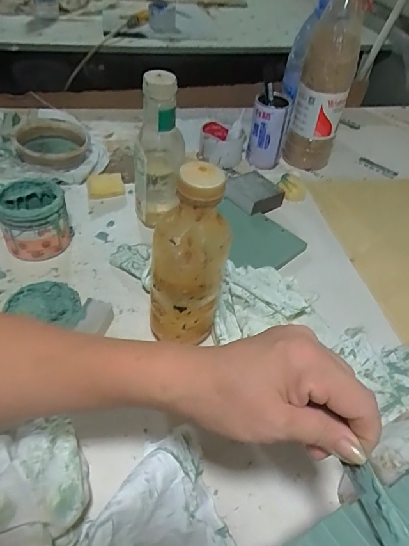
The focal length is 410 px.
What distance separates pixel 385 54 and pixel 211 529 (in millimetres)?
1565

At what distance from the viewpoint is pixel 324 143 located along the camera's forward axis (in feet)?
2.523

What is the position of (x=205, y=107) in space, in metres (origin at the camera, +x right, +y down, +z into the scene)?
(0.002, -0.358, 0.896)

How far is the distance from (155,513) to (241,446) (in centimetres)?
10.5

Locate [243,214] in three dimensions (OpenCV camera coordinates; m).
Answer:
(0.058, -0.087, 0.616)

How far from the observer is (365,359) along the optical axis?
1.457 feet

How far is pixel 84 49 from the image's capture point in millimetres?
1081

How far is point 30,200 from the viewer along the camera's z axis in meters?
0.549

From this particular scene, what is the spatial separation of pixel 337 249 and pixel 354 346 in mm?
188

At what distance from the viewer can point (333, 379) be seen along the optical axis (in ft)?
0.736

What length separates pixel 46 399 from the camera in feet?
0.860

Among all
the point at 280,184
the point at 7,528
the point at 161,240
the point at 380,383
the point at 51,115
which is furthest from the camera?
the point at 51,115

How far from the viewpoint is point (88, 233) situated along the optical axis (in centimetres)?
57.9

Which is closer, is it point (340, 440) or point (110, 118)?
point (340, 440)

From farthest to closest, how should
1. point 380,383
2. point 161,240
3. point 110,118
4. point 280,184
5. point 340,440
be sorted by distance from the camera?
1. point 110,118
2. point 280,184
3. point 380,383
4. point 161,240
5. point 340,440

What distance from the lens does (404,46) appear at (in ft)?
4.498

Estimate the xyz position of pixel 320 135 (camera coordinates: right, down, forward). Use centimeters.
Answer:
(20.9, -24.8, 74.5)

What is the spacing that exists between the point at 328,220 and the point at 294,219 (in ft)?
0.167

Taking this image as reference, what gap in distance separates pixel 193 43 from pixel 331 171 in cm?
64.7

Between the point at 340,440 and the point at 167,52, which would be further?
the point at 167,52

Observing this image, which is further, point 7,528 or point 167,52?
point 167,52

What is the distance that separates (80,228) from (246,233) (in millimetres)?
236

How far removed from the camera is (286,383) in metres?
0.227
